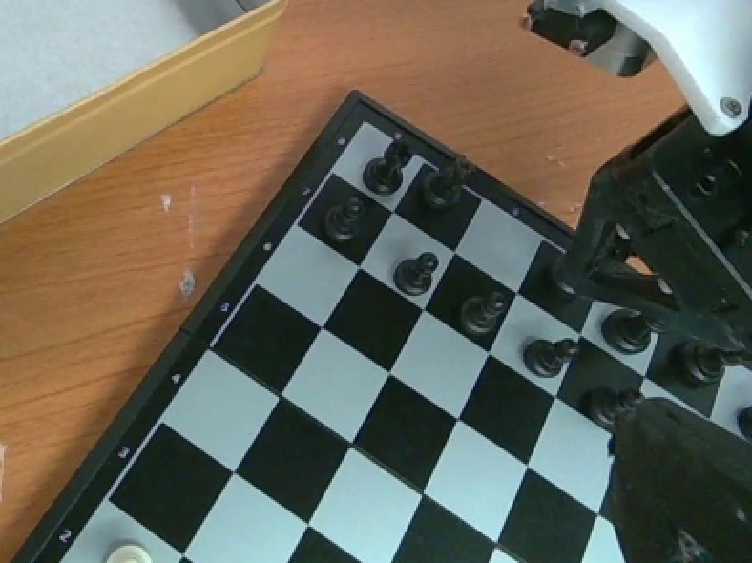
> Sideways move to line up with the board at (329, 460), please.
Right by 21 mm.
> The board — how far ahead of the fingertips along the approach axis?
Approximately 133 mm.
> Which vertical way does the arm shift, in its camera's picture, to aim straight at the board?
Down.
